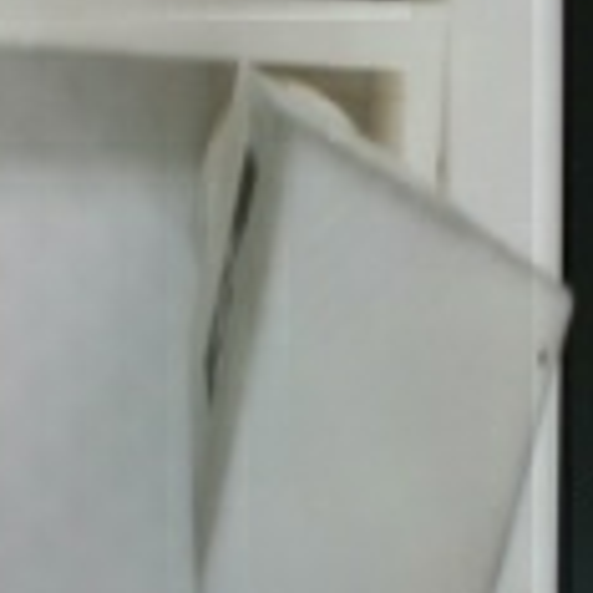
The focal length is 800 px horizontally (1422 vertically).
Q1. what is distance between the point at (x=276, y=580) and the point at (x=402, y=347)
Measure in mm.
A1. 20 mm.

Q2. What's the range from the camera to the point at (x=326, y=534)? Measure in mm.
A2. 86 mm.

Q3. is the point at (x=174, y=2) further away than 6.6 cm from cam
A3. Yep.

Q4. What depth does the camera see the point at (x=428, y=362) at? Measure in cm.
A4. 8.5 cm.

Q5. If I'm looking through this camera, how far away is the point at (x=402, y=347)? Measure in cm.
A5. 8.4 cm.

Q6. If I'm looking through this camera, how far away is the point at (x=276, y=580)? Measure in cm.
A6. 8.6 cm.

